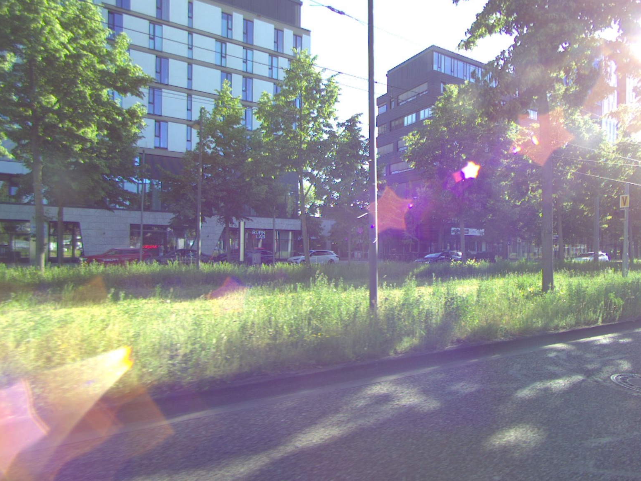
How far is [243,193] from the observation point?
2725 centimetres

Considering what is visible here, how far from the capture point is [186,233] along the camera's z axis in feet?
133

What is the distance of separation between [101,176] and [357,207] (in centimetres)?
1727

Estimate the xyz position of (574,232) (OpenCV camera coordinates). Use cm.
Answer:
(3027, -91, 4799)

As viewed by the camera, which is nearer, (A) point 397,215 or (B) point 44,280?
(B) point 44,280

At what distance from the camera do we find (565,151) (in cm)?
2612

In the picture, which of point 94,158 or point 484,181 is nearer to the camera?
point 94,158

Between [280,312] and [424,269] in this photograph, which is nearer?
[280,312]

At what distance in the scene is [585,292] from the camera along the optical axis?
9.09 metres

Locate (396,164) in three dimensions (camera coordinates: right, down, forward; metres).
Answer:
(11.55, -11.08, 62.05)

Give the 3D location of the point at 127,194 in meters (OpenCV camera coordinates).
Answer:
(-12.16, -2.77, 26.10)

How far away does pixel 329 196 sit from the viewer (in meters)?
32.0

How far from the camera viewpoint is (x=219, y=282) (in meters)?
13.4

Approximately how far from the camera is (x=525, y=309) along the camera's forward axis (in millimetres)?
6778

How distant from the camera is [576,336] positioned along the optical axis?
655cm

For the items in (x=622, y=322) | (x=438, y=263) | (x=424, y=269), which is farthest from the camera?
(x=438, y=263)

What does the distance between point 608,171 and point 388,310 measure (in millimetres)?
35227

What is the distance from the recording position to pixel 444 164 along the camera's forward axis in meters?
21.8

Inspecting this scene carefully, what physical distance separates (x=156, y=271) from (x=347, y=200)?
65.9ft

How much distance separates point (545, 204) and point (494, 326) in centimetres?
388

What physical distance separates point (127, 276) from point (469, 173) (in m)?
17.8

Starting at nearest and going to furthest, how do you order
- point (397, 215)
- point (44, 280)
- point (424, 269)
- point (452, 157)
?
point (44, 280) → point (424, 269) → point (452, 157) → point (397, 215)

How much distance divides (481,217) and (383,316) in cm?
3907
